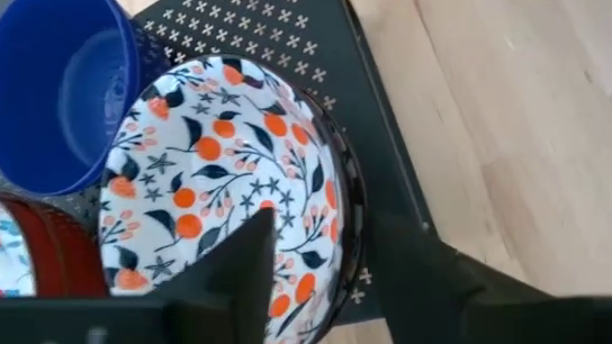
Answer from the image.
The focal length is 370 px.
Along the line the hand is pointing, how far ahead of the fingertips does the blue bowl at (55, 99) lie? 14.7 cm
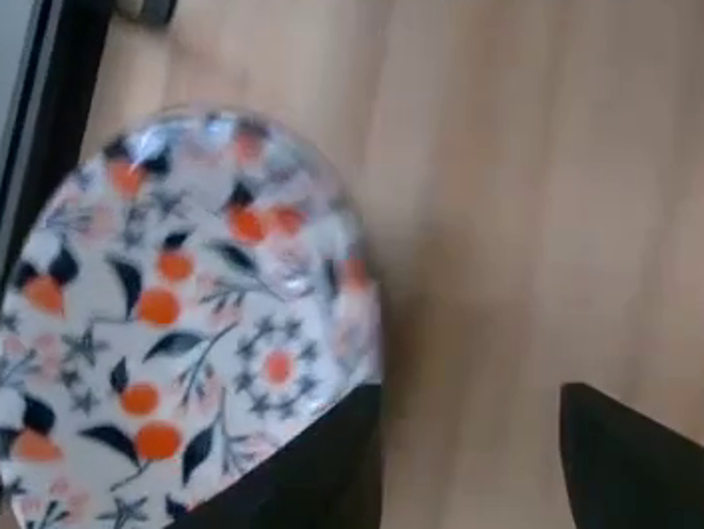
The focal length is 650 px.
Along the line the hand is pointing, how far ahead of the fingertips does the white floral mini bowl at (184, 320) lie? 9.0 cm
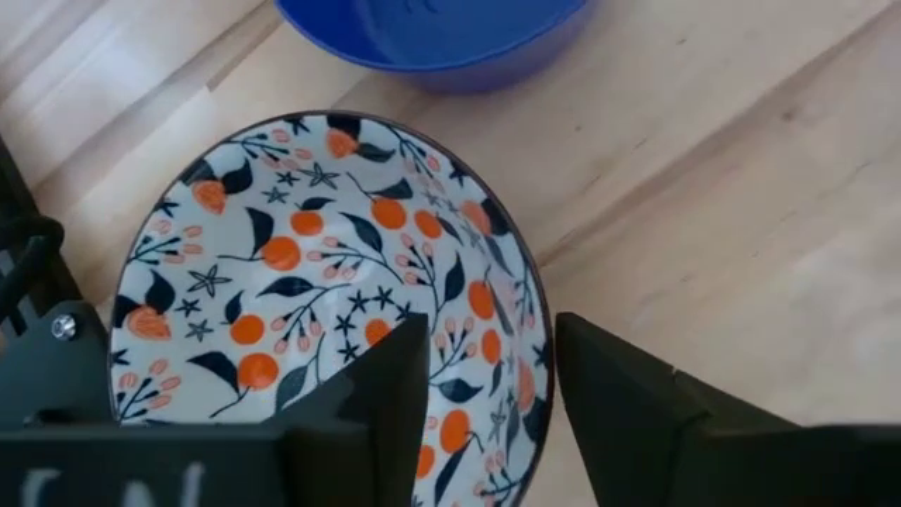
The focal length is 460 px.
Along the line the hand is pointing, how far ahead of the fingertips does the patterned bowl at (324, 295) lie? 4.3 cm
